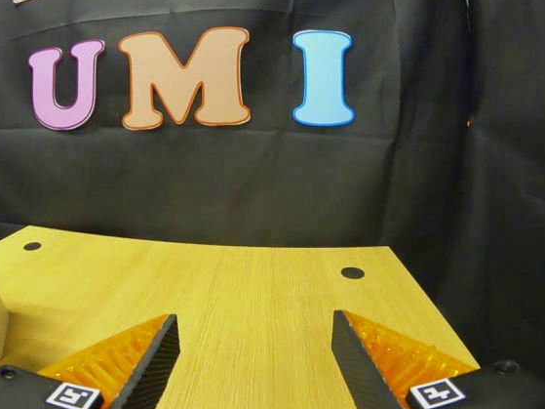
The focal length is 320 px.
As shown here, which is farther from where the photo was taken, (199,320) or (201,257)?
(201,257)

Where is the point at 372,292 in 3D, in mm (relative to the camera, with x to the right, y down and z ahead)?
(207, 199, 610)

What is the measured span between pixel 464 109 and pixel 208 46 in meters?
0.758

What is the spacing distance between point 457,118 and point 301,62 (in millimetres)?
489

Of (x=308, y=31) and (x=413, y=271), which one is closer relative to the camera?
(x=308, y=31)

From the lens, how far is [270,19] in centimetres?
73.1

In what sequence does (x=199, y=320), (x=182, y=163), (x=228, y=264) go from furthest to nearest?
1. (x=182, y=163)
2. (x=228, y=264)
3. (x=199, y=320)

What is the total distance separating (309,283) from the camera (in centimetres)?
63.9

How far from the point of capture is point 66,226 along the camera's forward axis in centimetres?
86.3

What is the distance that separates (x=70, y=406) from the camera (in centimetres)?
6.0

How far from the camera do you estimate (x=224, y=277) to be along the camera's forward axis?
25.33 inches

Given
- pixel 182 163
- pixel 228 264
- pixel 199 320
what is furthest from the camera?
pixel 182 163

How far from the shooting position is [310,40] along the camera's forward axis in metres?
0.747

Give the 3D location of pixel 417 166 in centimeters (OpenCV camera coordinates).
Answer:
(41.2, -12.1, 83.9)

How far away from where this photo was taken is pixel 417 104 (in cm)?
79.3

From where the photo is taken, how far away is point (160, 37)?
2.420ft

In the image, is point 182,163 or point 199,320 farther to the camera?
point 182,163

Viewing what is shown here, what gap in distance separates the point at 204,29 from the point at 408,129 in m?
0.631

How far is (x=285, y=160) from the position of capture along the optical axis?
825mm

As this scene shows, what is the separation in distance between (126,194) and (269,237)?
0.428 metres

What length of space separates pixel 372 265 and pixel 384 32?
70.5 cm

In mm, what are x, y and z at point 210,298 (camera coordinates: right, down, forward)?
(-113, 196, 566)

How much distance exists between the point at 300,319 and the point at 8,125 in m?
1.026
